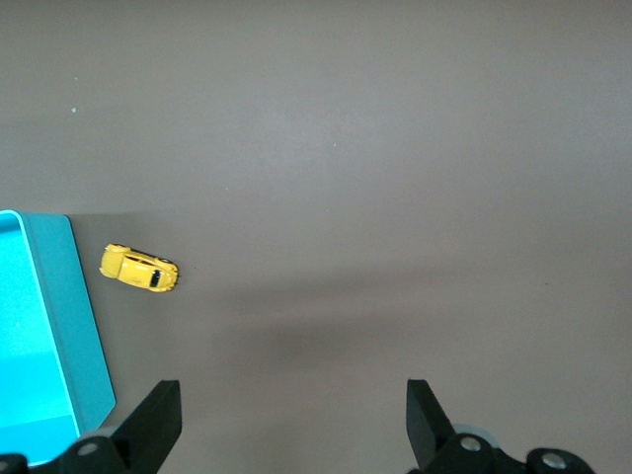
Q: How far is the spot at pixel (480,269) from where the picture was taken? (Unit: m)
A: The spot at pixel (480,269) is at a depth of 0.563 m.
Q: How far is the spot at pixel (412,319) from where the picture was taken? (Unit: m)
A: The spot at pixel (412,319) is at a depth of 0.572 m.
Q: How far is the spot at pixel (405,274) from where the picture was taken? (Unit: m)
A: The spot at pixel (405,274) is at a depth of 0.562 m.
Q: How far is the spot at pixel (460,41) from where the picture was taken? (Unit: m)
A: The spot at pixel (460,41) is at a depth of 0.521 m.
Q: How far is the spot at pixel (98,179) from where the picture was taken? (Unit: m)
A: The spot at pixel (98,179) is at a depth of 0.539 m.
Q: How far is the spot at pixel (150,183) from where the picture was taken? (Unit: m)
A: The spot at pixel (150,183) is at a depth of 0.541 m.
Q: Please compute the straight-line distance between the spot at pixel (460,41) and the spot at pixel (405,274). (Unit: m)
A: A string stretched from the spot at pixel (460,41) to the spot at pixel (405,274) would measure 0.331 m.
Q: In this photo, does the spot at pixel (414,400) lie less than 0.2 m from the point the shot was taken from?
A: Yes.
